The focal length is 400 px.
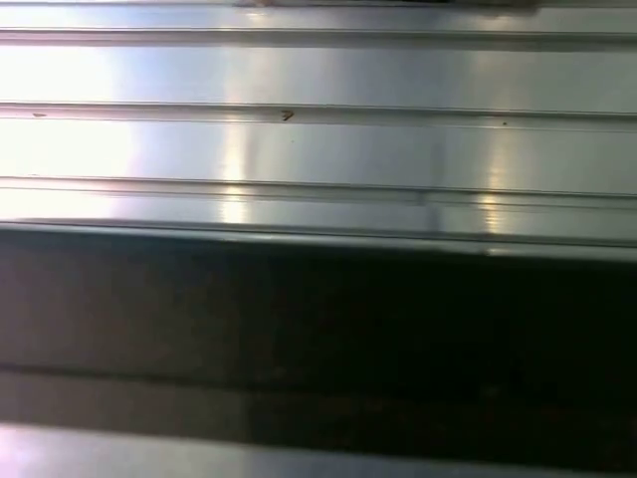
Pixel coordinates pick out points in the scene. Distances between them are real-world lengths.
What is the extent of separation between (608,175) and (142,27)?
0.820 feet

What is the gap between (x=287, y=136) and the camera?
0.204 meters

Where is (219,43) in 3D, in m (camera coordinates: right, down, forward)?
(-0.051, -0.106, 0.207)

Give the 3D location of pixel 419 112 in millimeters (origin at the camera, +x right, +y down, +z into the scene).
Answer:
(52, -67, 200)

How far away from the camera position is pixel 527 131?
0.195 m

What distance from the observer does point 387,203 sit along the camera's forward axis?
19.6cm

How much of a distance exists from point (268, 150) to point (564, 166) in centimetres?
14.8

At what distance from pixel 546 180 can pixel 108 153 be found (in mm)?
224

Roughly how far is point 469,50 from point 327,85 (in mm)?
74

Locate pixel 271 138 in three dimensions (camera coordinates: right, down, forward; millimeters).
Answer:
(-24, -55, 204)

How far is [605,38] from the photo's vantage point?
194mm

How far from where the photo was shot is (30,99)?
211 millimetres

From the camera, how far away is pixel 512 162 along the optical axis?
0.194m

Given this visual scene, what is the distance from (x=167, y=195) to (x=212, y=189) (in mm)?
24

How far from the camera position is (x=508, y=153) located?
0.195 m

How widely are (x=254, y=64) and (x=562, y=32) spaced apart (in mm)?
157

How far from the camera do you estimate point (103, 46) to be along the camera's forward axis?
0.210m

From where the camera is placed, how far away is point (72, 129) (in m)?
0.209
